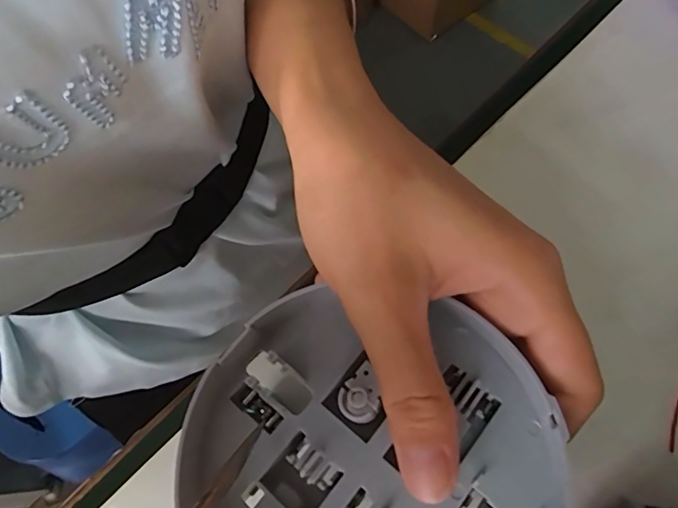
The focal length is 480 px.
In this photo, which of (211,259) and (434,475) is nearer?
(434,475)

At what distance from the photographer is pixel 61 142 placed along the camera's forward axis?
0.16 meters

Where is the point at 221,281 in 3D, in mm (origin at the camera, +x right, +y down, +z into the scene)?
(-75, 18, 308)

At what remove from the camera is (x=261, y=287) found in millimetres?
347

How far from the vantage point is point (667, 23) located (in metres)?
0.24

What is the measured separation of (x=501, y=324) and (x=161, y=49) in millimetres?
140

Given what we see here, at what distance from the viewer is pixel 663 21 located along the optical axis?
23.8 centimetres

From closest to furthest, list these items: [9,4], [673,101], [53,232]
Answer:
[9,4], [53,232], [673,101]

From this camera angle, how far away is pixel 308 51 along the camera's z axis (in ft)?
0.52

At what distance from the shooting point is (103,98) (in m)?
0.15

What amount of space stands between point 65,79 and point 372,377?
126 millimetres

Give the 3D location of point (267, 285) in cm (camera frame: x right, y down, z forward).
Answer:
(-5.2, 2.3, 35.1)

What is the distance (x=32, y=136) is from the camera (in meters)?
0.15

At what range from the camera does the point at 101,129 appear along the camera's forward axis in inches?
6.50

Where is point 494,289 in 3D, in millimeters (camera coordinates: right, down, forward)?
(44, 10, 134)

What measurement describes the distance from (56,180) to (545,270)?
163 mm

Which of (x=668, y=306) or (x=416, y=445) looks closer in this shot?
(x=416, y=445)

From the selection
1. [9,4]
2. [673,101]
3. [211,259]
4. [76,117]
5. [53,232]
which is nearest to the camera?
[9,4]

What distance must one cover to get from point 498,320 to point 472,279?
0.02 metres

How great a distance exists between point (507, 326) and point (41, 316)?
26.7 centimetres

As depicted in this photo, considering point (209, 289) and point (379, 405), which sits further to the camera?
point (209, 289)

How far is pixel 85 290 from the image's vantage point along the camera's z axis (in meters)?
0.28
